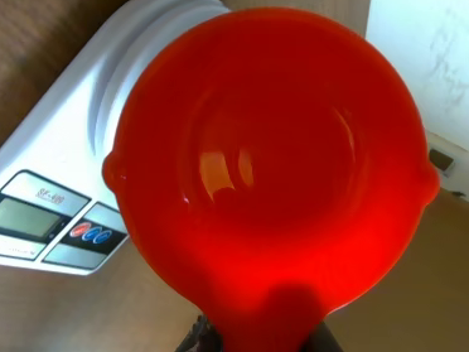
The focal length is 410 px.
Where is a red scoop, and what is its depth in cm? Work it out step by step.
Pixel: (270, 174)
Endpoints: (196, 27), (344, 304)
Size in pixels = √((344 - 196)² + (304 - 27)²) = 314 px
Physical size ≈ 6.8 cm
Depth = focal length × physical size / size in pixels = 410 × 6.8 / 314 = 8.9 cm
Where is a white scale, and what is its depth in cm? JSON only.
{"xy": [32, 217], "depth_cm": 24.2}
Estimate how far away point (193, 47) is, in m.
0.09
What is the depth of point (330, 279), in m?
0.09
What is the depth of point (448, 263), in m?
1.01
